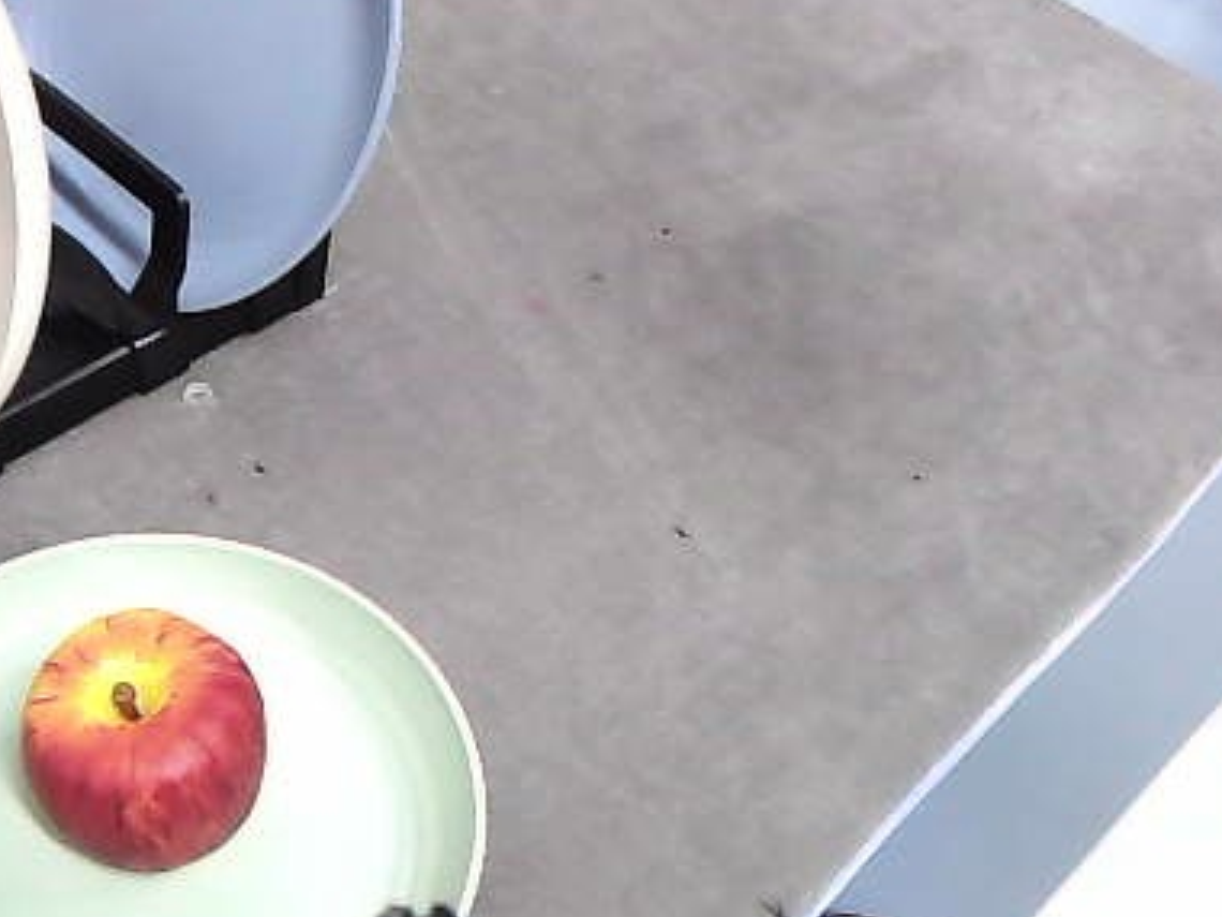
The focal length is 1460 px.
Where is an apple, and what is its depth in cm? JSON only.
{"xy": [146, 709], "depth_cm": 41.7}
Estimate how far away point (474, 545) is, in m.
0.553
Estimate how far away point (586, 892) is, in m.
0.472
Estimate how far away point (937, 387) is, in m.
0.639
